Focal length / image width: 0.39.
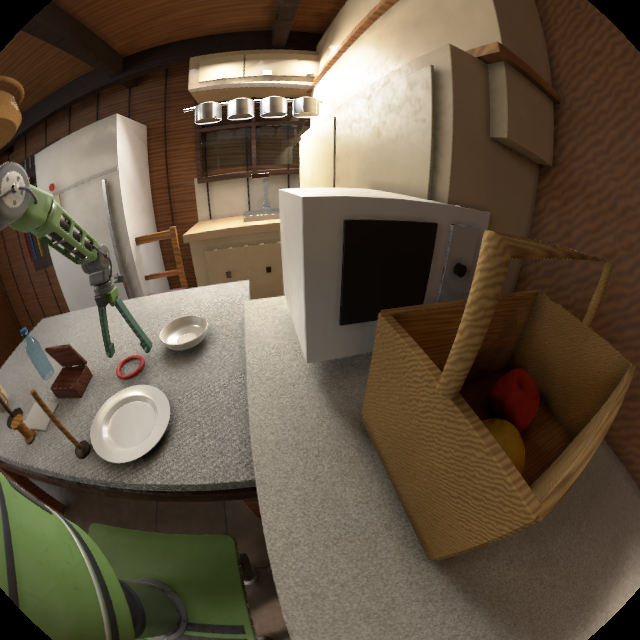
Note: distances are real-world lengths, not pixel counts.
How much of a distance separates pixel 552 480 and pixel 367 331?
1.451 ft

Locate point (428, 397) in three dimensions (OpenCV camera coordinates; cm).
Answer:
(11.3, 8.1, 23.8)

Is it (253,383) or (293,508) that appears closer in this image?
(293,508)

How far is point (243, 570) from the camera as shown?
40.9 cm

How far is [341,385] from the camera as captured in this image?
21.73 inches

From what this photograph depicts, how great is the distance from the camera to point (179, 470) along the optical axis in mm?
409

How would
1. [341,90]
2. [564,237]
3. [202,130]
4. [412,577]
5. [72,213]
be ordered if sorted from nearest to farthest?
[412,577], [564,237], [341,90], [72,213], [202,130]

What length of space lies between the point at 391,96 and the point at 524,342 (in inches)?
28.36

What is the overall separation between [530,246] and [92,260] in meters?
0.824

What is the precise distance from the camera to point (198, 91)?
113.7 centimetres

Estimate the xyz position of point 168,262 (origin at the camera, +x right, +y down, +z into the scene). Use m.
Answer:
(-1.475, -0.560, 2.099)

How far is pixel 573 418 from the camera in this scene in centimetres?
32.1

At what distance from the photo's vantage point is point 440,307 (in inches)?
13.76

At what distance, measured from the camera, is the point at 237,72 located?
42.27 inches

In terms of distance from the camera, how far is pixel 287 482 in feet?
1.169

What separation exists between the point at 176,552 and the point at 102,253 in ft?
2.726

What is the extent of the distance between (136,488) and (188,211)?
86.87 inches

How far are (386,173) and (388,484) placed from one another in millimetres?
728

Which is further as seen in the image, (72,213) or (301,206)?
(72,213)

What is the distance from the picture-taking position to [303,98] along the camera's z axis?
1.181 metres

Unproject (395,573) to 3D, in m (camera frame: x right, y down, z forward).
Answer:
(0.107, 0.361, 0.215)

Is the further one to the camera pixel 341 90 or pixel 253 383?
pixel 341 90

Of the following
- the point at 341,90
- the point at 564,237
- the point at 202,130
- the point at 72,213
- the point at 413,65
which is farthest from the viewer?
the point at 202,130
